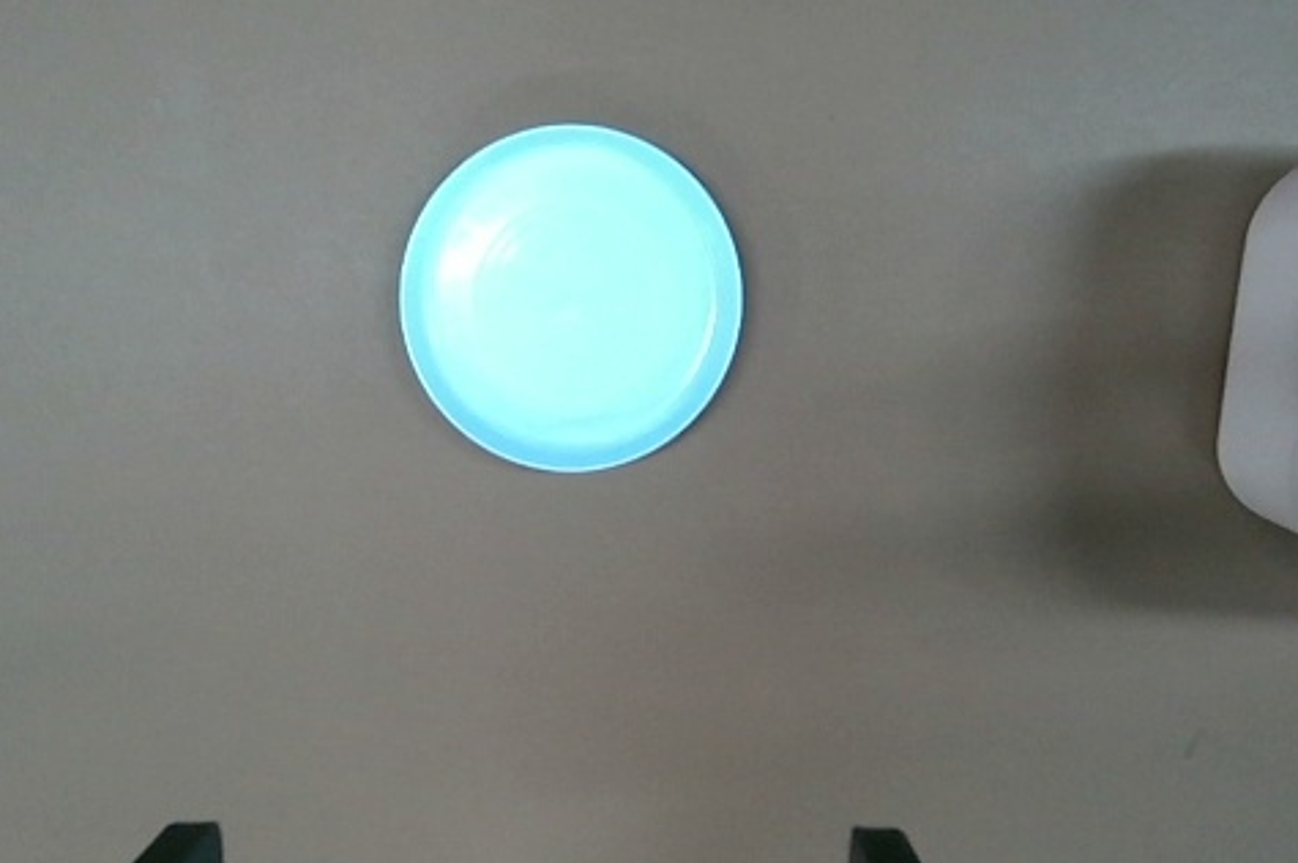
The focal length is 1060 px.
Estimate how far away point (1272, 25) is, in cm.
55.3
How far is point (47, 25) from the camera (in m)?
0.57
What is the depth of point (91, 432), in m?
0.61
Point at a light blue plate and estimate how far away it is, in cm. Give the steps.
Pixel: (572, 296)
Edges: (571, 126), (571, 471)
Span in the image = 471 - 126 = 345 px
True span ≈ 18.5 cm
Depth = focal length · true span / span in the image = 1060 · 18.5 / 345 = 56.8 cm
